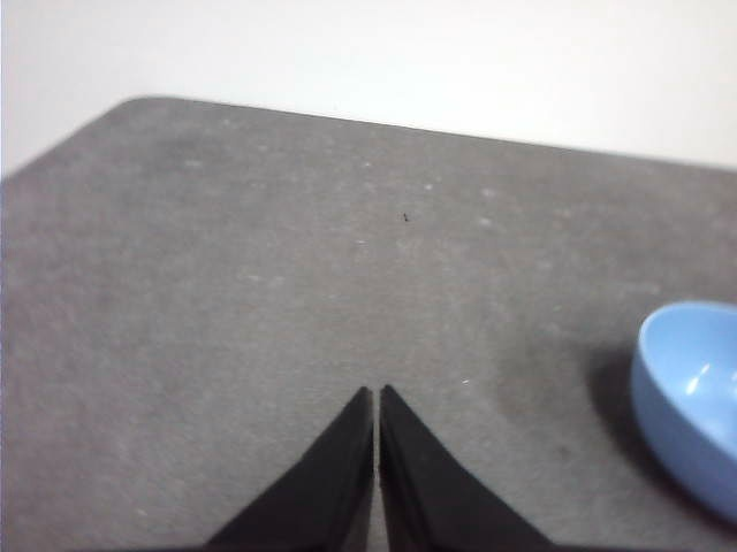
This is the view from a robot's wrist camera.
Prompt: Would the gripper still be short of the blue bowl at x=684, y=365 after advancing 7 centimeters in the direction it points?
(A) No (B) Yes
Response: B

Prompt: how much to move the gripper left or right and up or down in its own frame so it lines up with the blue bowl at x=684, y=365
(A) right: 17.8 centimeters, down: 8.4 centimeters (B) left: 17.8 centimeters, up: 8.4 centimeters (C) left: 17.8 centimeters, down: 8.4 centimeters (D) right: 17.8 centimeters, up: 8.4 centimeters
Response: A

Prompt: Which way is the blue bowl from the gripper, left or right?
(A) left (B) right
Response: B

